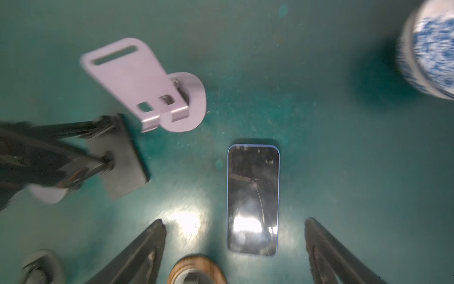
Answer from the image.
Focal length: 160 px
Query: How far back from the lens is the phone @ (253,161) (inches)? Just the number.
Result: 8.9
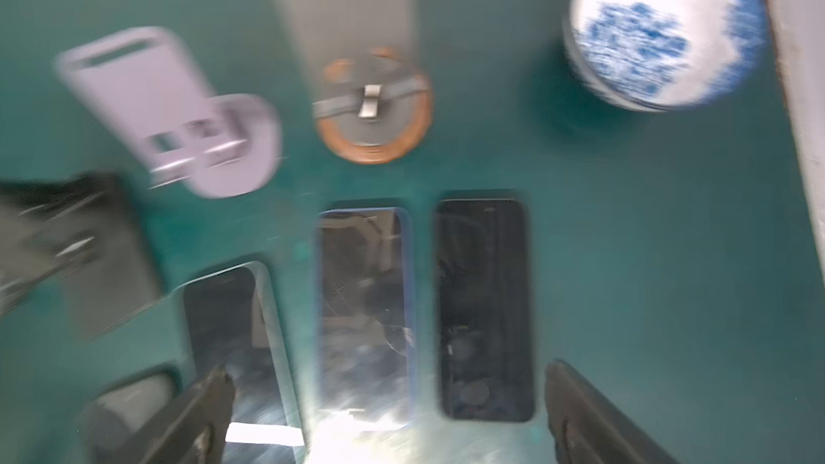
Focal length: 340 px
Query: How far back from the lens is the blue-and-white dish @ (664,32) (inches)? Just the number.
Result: 10.0
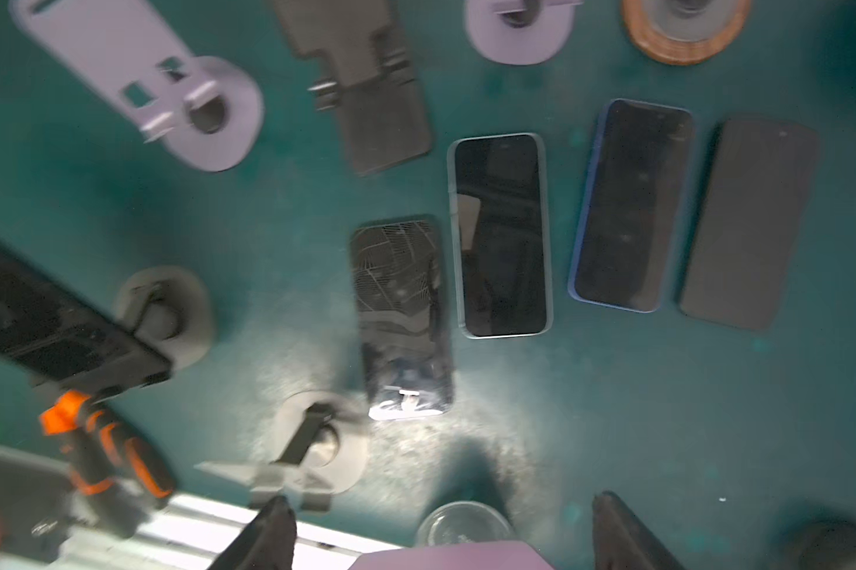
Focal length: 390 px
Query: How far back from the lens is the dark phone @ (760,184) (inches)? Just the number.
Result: 11.9
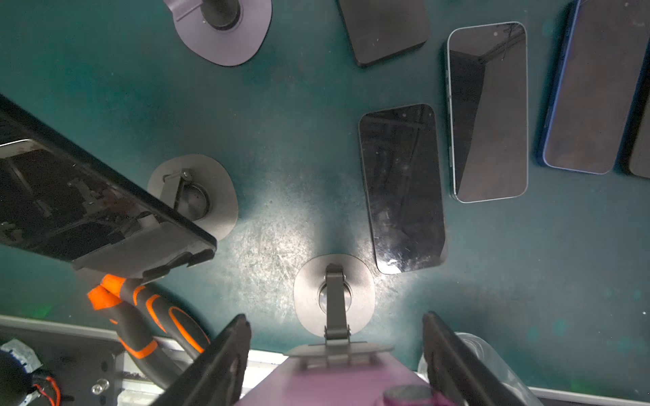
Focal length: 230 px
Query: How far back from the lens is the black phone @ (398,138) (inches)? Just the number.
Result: 8.5
